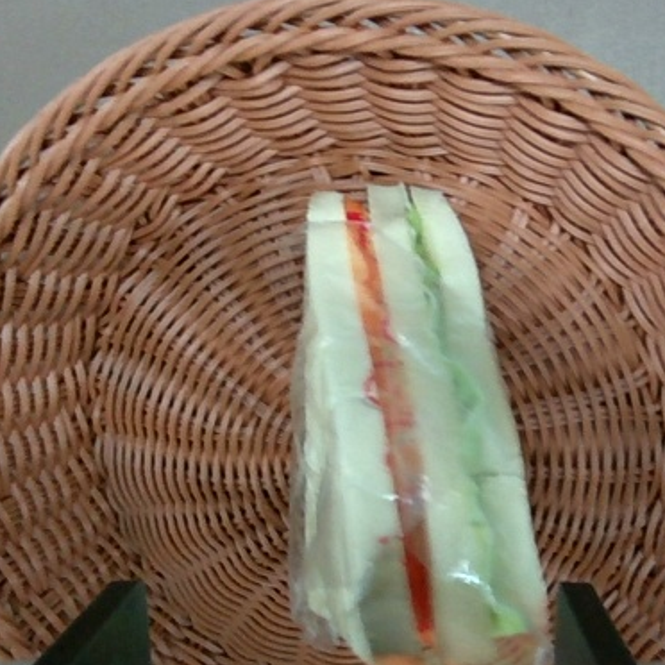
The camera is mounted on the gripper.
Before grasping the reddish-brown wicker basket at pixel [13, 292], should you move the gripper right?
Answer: No
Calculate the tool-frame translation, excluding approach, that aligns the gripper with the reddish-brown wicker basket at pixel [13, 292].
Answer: Left: 0.119 meters, up: 0.066 meters
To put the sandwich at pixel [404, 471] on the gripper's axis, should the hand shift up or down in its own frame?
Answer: Up
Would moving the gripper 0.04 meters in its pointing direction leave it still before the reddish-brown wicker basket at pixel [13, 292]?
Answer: Yes
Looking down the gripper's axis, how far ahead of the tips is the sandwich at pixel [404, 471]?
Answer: 0.009 meters
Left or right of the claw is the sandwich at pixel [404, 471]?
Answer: Right
